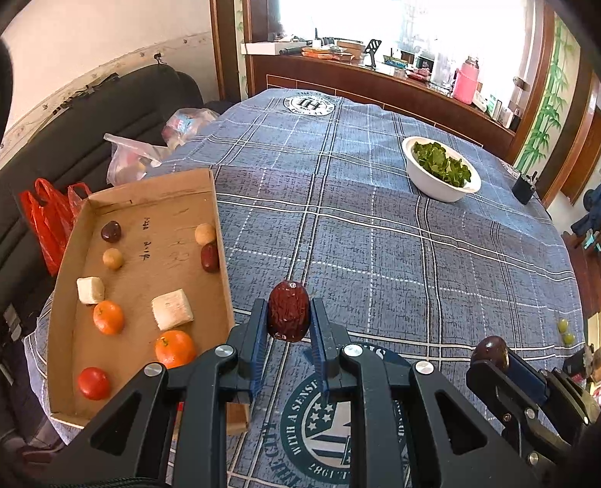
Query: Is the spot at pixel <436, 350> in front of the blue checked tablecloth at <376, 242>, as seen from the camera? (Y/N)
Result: Y
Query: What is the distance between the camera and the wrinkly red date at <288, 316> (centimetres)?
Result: Somewhere near 11.0 centimetres.
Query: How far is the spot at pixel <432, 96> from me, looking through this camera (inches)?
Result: Depth: 22.9 inches.
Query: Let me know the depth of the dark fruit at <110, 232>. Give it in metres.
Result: That's 0.226 metres.
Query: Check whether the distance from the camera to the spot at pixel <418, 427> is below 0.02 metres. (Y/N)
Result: N
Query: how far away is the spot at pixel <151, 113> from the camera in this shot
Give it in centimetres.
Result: Close to 81.7 centimetres.
